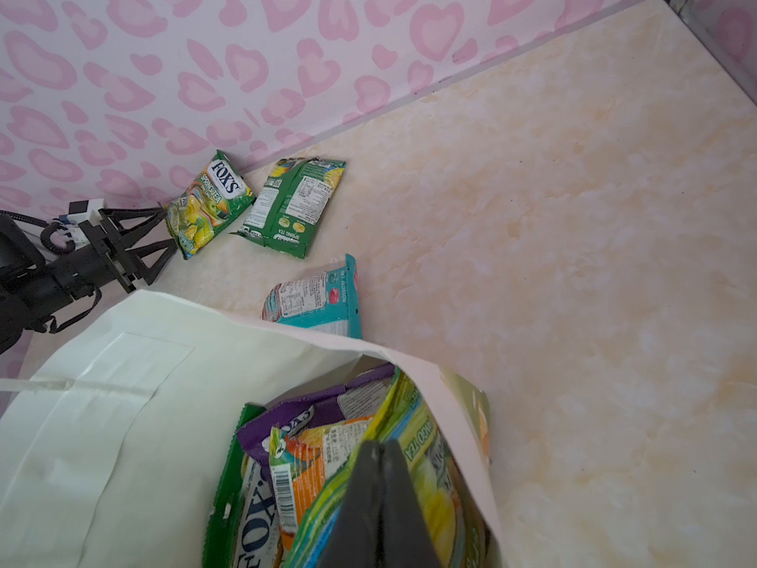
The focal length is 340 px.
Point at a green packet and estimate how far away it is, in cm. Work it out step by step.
Position in the image: (304, 179)
Edges: (269, 247), (310, 158)
Span in the image = √((310 - 269)² + (247 - 158)²) = 98 px
Physical span ≈ 13.7 cm
Depth = focal length · physical span / span in the image = 340 · 13.7 / 98 = 47.5 cm
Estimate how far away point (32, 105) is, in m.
0.495
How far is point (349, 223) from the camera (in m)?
0.459
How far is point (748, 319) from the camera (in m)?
0.269
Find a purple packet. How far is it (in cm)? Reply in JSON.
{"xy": [345, 401], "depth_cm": 27.1}
